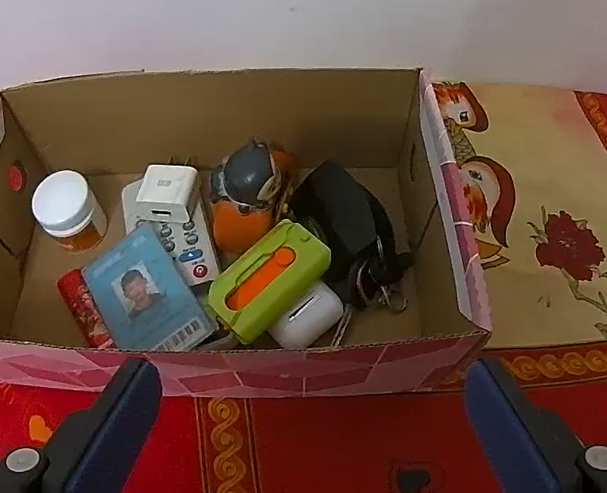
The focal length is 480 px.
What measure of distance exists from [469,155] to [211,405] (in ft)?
0.855

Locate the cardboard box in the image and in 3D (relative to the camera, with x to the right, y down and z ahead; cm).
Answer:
(206,370), at (-4.3, 5.4, 20.1)

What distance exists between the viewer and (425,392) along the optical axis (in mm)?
259

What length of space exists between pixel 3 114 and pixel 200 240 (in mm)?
165

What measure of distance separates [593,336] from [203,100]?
0.300 metres

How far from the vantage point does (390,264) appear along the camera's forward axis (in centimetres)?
28.0

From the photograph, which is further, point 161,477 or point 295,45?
point 295,45

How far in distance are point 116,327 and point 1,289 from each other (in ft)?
0.291

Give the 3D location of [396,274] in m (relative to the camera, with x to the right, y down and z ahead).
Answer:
(0.056, 0.017, 0.282)

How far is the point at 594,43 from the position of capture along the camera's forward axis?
0.351 metres

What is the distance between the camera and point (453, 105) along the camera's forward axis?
1.247 feet

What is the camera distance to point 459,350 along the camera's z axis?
0.629 feet

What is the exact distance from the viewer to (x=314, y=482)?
23.5 cm

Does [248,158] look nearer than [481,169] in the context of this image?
Yes

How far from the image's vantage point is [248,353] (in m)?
0.177

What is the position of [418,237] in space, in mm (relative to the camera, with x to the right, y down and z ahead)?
(69, -5, 279)

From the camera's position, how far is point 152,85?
27.7 centimetres
